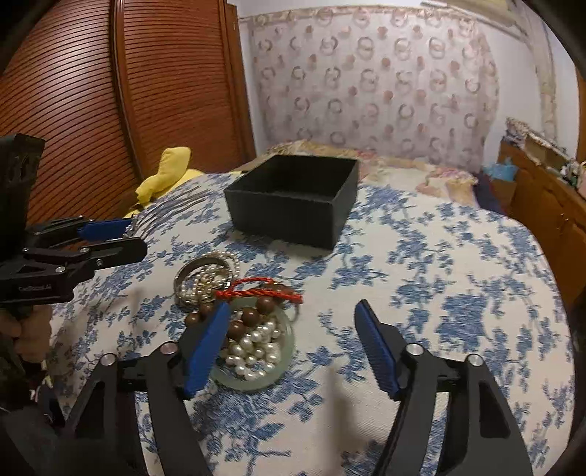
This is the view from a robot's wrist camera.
The 3D distance between the spot at (363, 209) and the spot at (147, 233) comes to 0.324m.
Comparing how far the spot at (437, 89) and the spot at (325, 363) are from the camera, the nearer is the spot at (325, 363).
distance from the spot at (331, 205) to the spot at (295, 257) is roughly 0.066m
The spot at (147, 233) sits 0.305m from the camera.
Comparing the spot at (295, 257) with the spot at (331, 205), the object at greater depth is the spot at (295, 257).
